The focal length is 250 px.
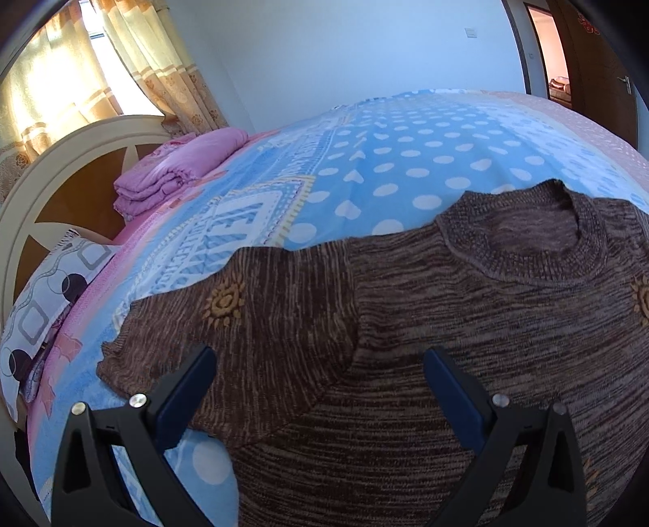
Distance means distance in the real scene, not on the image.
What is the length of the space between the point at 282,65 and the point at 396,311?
2.227 m

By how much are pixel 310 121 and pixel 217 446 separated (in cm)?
107.9

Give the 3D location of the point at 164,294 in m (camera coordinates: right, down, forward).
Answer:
(-0.190, 0.022, 0.269)

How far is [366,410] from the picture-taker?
0.368 ft

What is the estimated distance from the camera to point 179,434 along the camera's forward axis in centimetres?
6.6

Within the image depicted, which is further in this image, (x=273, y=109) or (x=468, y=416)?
(x=273, y=109)

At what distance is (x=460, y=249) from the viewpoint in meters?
0.162

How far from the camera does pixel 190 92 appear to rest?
3.546ft

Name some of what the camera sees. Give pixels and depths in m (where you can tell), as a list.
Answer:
- bedspread (405, 162): 0.308 m
- headboard (61, 162)
- patterned pillow (52, 292)
- brown knit sweater (446, 324): 0.129 m
- folded pink blanket (178, 174): 0.698 m

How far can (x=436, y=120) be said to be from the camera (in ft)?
1.358

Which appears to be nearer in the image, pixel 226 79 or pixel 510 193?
pixel 510 193

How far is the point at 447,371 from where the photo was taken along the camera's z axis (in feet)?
0.263

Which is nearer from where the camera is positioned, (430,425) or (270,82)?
(430,425)

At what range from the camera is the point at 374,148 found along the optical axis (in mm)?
381

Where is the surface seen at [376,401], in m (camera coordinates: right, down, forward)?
(0.030, 0.064, 0.114)

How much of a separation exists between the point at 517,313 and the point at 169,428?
0.179 metres

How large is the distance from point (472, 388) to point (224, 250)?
0.288 meters

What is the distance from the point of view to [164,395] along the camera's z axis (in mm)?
66
